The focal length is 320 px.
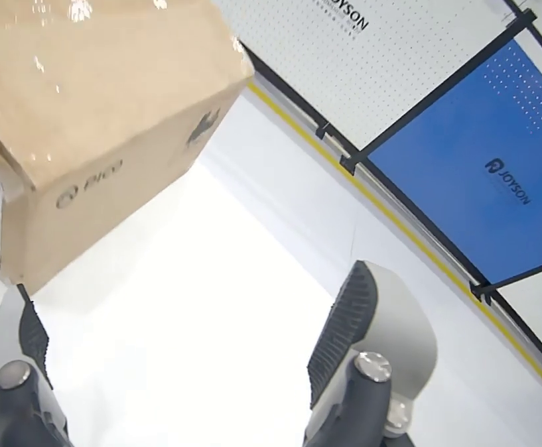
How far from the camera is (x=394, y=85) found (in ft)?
7.07

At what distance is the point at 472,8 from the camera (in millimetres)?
1846

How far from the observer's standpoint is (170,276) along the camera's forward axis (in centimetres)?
36.2

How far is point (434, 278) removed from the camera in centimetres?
239.1

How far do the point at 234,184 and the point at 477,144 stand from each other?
5.213 ft

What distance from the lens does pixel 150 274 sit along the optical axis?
0.34 metres

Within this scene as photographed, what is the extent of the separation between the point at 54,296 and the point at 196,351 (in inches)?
6.29

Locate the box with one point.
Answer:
(38, 69)

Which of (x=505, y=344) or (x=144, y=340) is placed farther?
(x=505, y=344)

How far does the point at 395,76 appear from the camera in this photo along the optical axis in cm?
212.3

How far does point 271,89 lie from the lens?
7.572 ft

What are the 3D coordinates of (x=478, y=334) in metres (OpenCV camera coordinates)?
(1.386, 0.764, 2.410)

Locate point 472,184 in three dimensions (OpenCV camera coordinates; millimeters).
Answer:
(1269, -235, 2357)

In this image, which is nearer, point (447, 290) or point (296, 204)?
point (296, 204)

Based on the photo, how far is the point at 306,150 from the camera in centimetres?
216.0

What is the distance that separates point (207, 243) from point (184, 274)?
6.3 centimetres

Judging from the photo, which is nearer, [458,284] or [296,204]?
[296,204]

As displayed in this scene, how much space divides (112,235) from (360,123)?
2.23 metres
